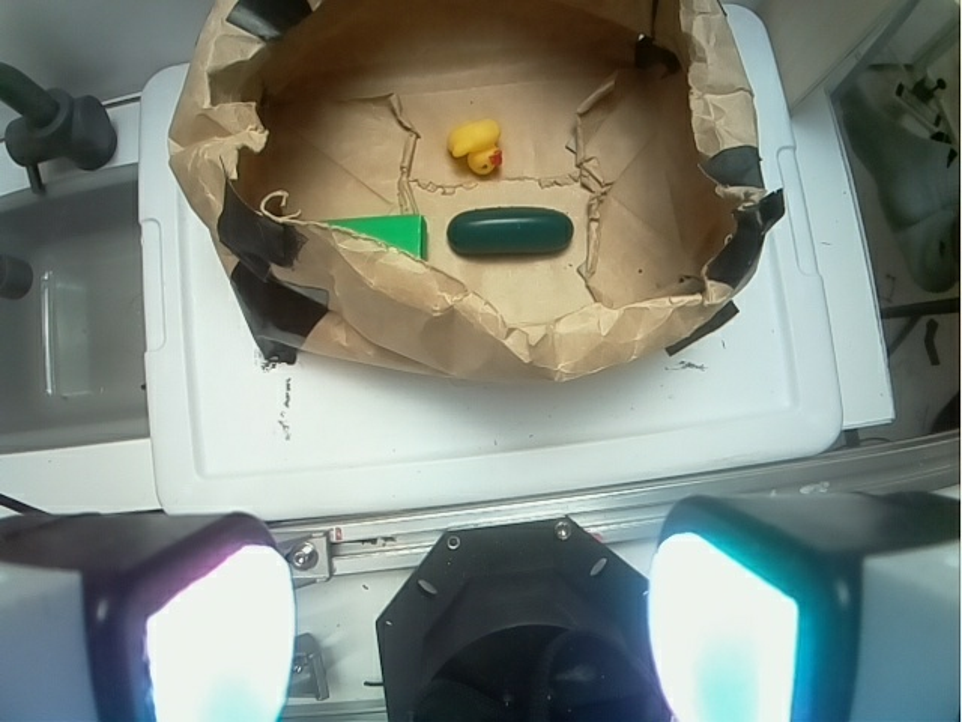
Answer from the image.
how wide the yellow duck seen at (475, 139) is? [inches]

1.1 inches

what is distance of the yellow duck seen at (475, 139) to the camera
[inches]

11.3 inches

